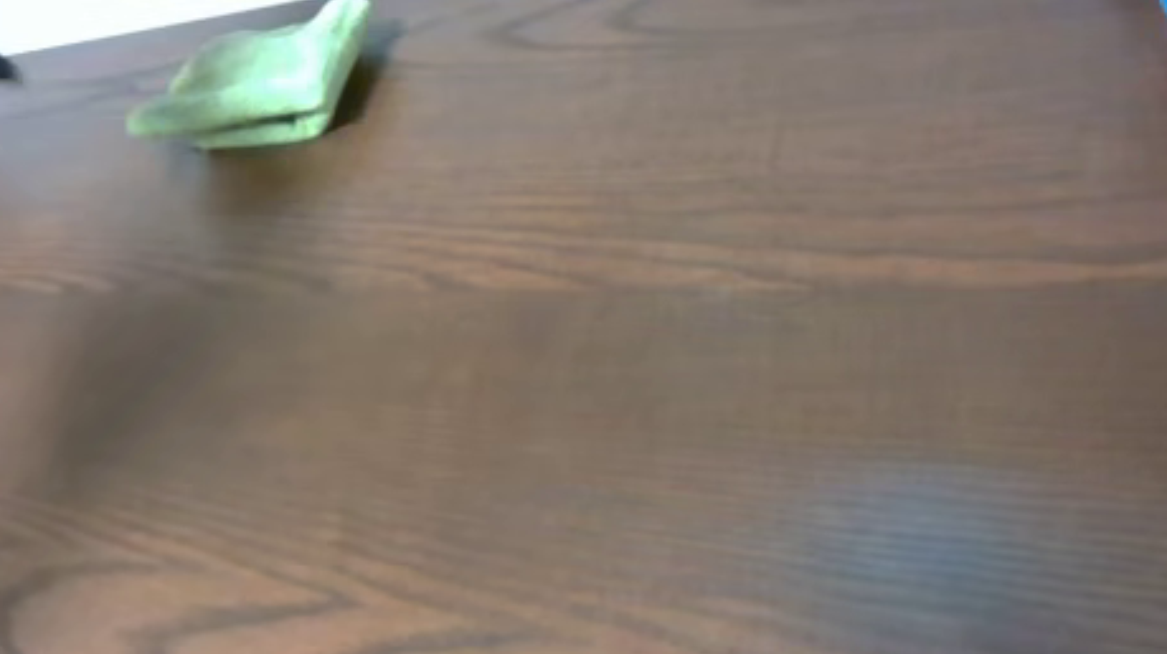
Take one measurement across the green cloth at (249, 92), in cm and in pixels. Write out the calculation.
Actual span ≈ 17.8 cm
Edges: (131, 133), (359, 55)
Span in pixels = sqrt((359 - 131)^2 + (133 - 55)^2) = 241 px
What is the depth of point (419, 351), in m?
0.424
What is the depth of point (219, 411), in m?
0.448
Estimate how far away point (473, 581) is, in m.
0.338
